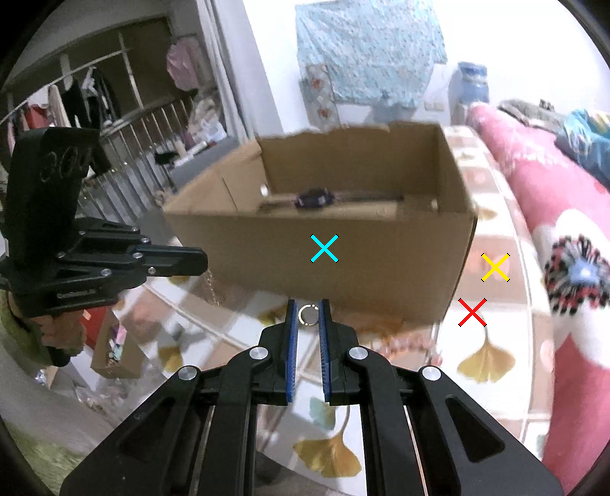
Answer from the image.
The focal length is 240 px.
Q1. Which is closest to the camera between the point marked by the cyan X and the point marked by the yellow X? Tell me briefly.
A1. It looks like the point marked by the cyan X is nearer.

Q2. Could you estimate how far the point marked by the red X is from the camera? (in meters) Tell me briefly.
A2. About 0.166 metres from the camera.

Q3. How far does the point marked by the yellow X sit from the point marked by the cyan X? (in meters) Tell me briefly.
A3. Estimated: 0.182 metres.

